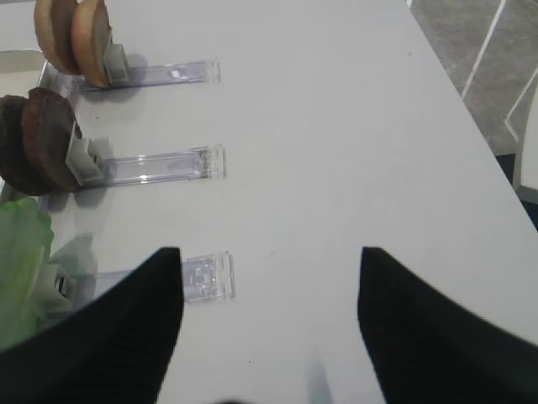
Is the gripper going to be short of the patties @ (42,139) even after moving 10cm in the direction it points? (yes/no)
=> Yes
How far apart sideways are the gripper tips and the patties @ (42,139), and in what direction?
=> Left 0.182m
